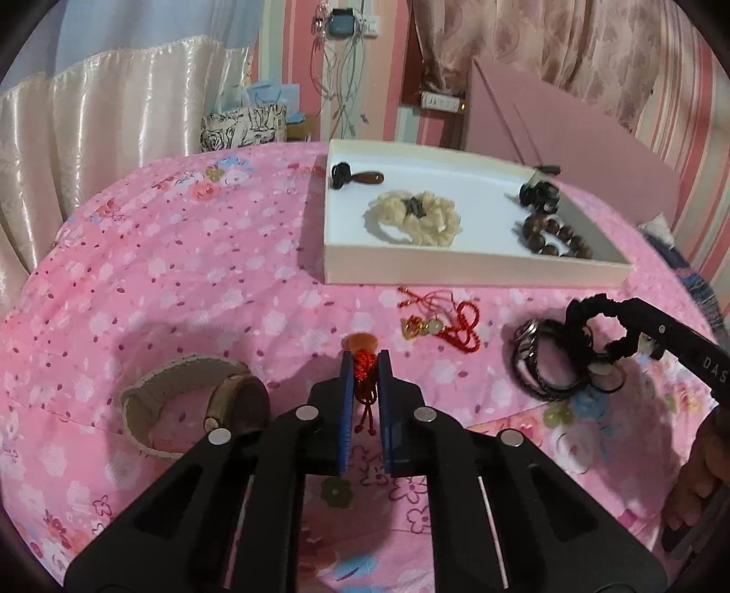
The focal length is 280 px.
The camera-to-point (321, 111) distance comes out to 35 in.
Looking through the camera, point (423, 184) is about 13 in away.
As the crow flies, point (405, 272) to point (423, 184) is 7 in.
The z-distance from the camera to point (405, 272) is 7 in.
